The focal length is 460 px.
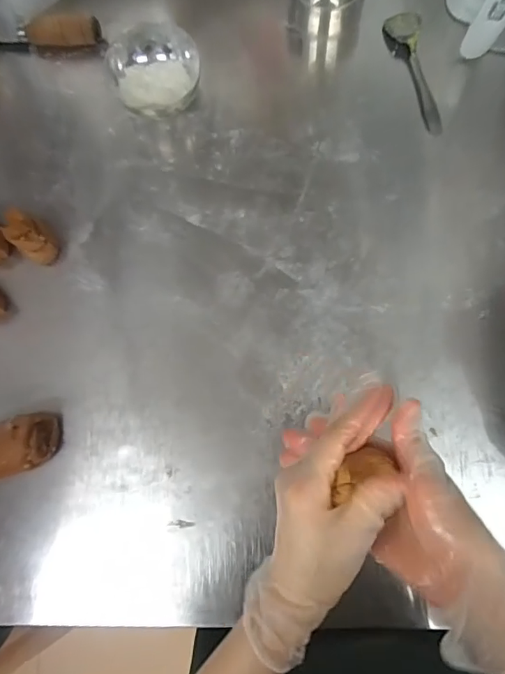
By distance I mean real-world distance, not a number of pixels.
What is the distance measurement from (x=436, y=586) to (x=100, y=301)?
0.45 meters

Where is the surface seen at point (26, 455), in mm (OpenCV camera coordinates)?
(-243, 127, 493)

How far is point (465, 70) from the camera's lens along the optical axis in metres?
0.62

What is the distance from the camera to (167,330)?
1.787ft

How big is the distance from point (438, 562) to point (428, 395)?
258mm

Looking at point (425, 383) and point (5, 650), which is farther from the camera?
point (5, 650)

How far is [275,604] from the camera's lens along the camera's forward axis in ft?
0.97

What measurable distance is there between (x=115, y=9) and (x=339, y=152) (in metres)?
0.35

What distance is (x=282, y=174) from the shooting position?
560 mm

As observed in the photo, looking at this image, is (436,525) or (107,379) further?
(107,379)

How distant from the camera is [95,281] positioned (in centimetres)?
55.5

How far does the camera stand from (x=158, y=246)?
556 millimetres

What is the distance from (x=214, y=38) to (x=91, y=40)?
16.7cm

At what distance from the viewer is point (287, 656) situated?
0.29 meters

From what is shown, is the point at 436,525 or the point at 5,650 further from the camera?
the point at 5,650

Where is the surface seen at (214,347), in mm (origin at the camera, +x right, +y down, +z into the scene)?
(-45, 12, 538)

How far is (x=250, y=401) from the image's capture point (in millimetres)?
531

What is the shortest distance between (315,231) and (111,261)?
251 millimetres

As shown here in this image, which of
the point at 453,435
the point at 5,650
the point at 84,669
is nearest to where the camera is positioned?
the point at 453,435

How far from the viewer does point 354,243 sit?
0.54 metres

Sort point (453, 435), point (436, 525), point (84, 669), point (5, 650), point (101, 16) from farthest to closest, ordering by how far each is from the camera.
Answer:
1. point (84, 669)
2. point (5, 650)
3. point (101, 16)
4. point (453, 435)
5. point (436, 525)

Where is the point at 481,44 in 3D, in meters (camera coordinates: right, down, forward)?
(0.262, -0.334, 0.522)

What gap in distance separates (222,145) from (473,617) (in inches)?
20.72
